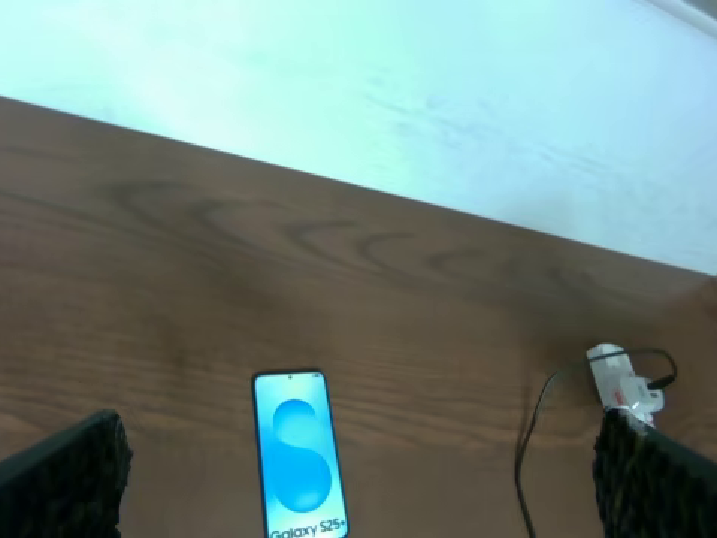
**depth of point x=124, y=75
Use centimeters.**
51.5 cm

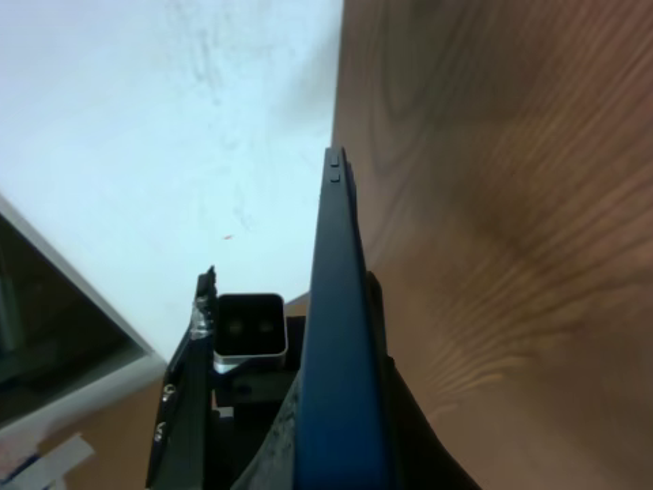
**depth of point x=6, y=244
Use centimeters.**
92.5 cm

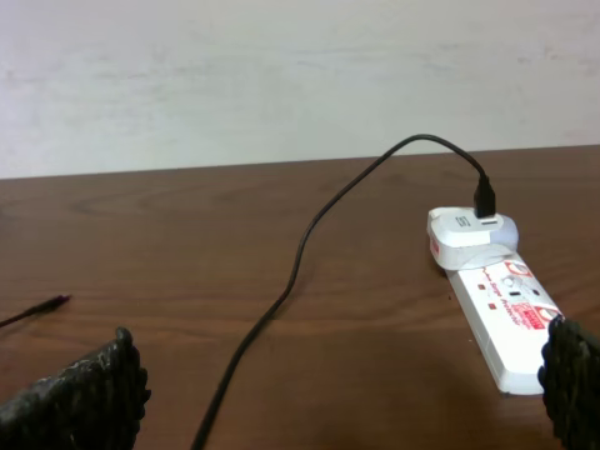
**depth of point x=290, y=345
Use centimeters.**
31.5 cm

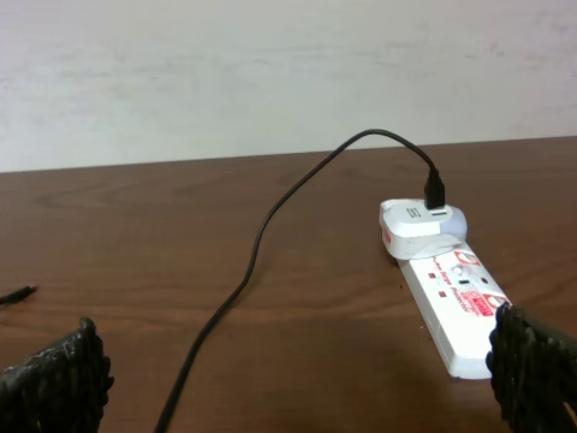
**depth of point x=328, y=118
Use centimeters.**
59.1 cm

